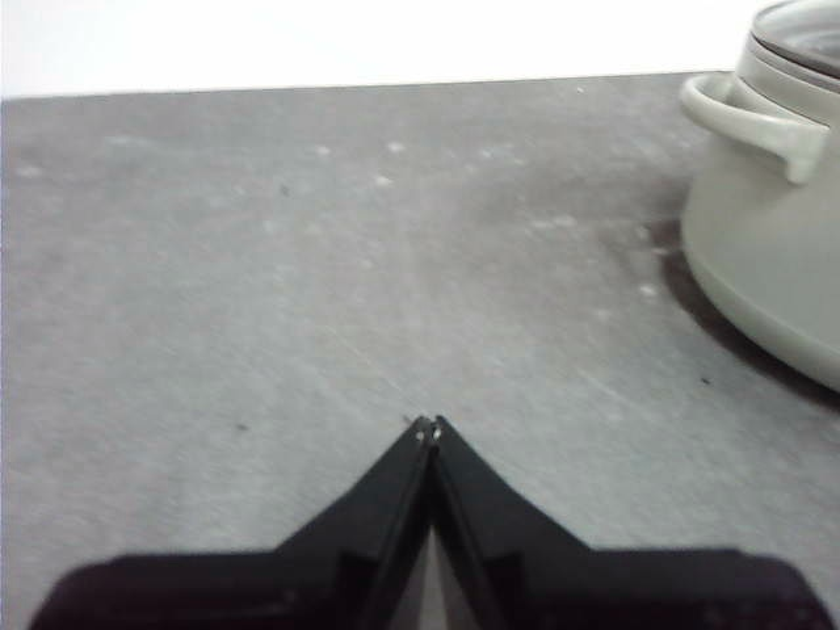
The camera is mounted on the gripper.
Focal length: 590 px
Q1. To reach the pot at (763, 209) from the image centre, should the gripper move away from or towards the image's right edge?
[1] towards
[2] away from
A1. 1

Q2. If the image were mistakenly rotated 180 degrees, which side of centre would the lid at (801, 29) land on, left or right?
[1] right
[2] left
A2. 2

